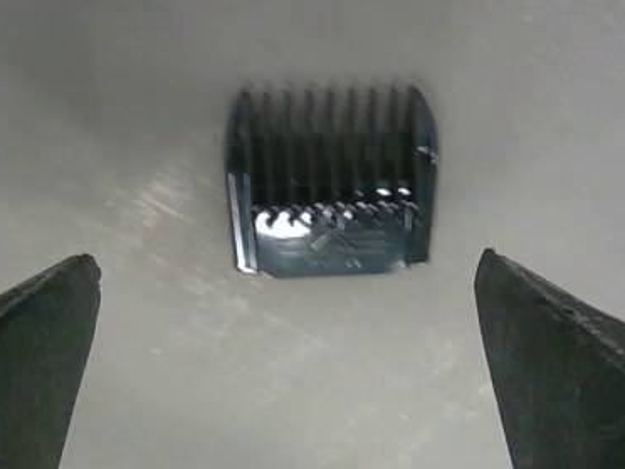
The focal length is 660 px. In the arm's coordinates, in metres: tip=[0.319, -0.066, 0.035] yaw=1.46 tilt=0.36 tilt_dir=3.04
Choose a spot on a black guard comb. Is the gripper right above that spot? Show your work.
Black guard comb: pixel (333, 184)
Spot straight below the gripper: (288, 239)
Offset right in the image ~ 0.010 m
Offset up in the image ~ 0.014 m
Image right, in the arm's axes = (cos(yaw), sin(yaw)) = (cos(1.46), sin(1.46)) = (0.111, 0.994)
Image up, in the arm's axes = (-sin(yaw), cos(yaw)) = (-0.994, 0.111)
Move = offset right * image right + offset up * image up = 0.010 * (0.111, 0.994) + 0.014 * (-0.994, 0.111) = (-0.013, 0.011) m
New position = tip + move = (0.319, -0.066) + (-0.013, 0.011) = (0.306, -0.055) m
Length of the move = sqrt((-0.013)**2 + 0.011**2) = 0.017 m
Lined up (within 0.02 m)? 0.017 < 0.02, so yes
